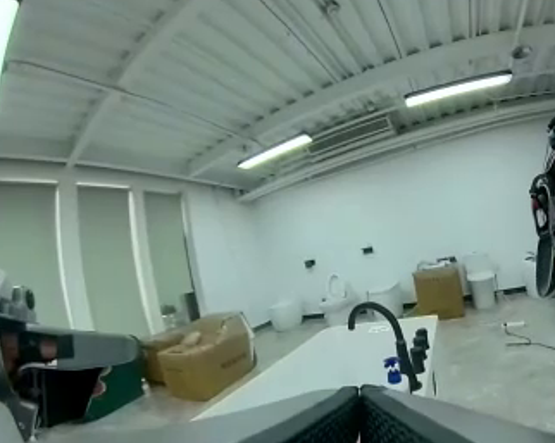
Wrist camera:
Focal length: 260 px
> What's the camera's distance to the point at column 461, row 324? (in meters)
2.291 m
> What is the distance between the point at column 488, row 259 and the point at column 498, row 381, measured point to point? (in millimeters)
2298 mm
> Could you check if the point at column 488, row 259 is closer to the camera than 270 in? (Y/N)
Y
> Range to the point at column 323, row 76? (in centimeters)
274.0 cm
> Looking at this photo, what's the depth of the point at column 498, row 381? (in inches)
43.2 in
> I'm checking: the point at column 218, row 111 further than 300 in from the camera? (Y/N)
N
